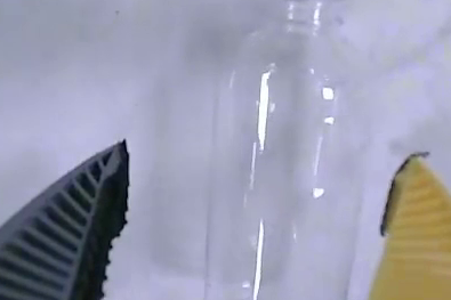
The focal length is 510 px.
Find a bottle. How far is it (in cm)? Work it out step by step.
Position in the image: (286, 180)
Edges: (212, 160), (356, 168)
Size in the image = sqrt((356 - 212)^2 + (168 - 160)^2) = 144 px
Physical size ≈ 4.8 cm
Distance = focal length * physical size / size in the image = 510 * 4.8 / 144 = 17.0 cm
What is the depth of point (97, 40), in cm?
15.9
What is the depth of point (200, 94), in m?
0.164
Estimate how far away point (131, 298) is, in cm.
17.9
